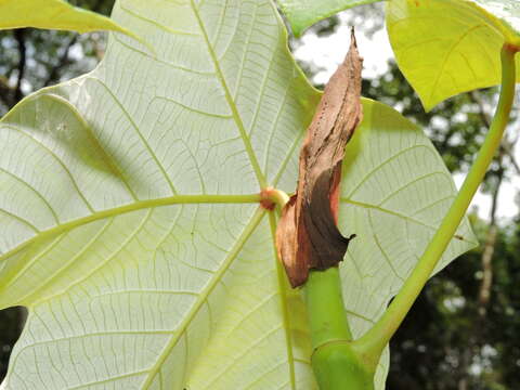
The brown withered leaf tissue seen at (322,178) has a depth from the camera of 13.1 inches.
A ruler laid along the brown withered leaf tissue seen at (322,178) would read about 3.9 inches.
